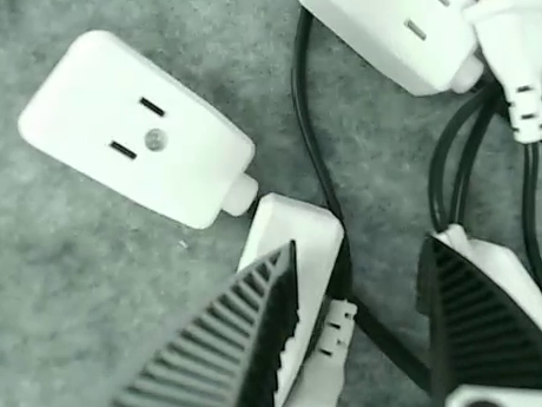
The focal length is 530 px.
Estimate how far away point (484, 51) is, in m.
0.138
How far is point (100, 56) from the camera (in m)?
0.121
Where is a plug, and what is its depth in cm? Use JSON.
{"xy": [108, 115], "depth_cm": 12.2}
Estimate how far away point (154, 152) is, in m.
0.124
